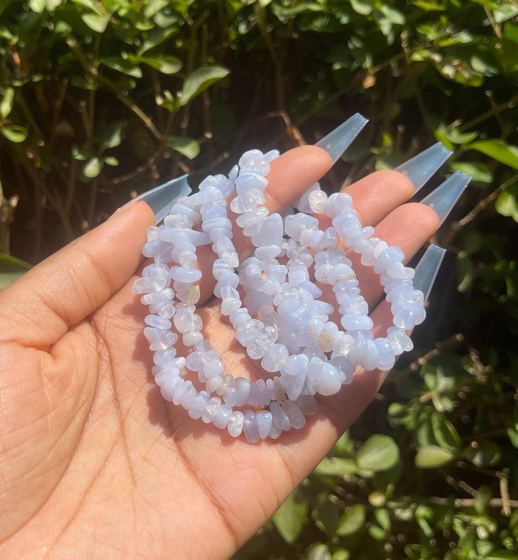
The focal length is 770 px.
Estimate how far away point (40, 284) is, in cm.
25.0
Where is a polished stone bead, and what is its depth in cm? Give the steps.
Location: (149, 284)
Edge pixels: (131, 288), (168, 280)
Span in the image = sqrt((168 - 131)**2 + (288 - 280)**2) = 38 px
Actual span ~ 1.3 cm
Depth = focal length * actual span / span in the image = 770 * 1.3 / 38 = 26.3 cm
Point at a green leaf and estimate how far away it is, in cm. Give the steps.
Location: (291, 516)
Edge pixels: (284, 540), (299, 489)
Span in the image = sqrt((299 - 284)**2 + (540 - 489)**2) = 53 px
Actual span ~ 1.9 cm
Depth = focal length * actual span / span in the image = 770 * 1.9 / 53 = 27.6 cm
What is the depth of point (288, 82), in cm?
31.6
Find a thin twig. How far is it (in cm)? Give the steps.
Location: (113, 89)
Edge pixels: (67, 40), (163, 138)
Span in the image = sqrt((163 - 67)**2 + (138 - 40)**2) = 137 px
Actual span ~ 5.1 cm
Depth = focal length * actual span / span in the image = 770 * 5.1 / 137 = 28.7 cm
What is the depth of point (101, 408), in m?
0.258
